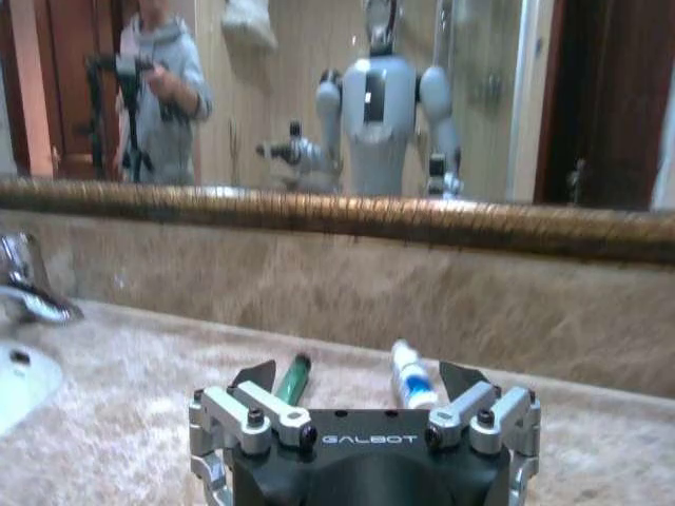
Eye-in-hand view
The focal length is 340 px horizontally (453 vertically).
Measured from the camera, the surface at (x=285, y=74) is 2.89 metres away.
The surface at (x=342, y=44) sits 2.77 metres from the camera.
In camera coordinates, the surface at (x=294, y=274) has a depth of 0.54 metres.
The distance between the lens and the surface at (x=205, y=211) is 0.56 metres.
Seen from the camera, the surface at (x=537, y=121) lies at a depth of 1.68 metres.
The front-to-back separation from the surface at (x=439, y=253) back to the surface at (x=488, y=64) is 1.76 metres.
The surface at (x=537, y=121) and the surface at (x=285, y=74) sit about 1.99 metres from each other.
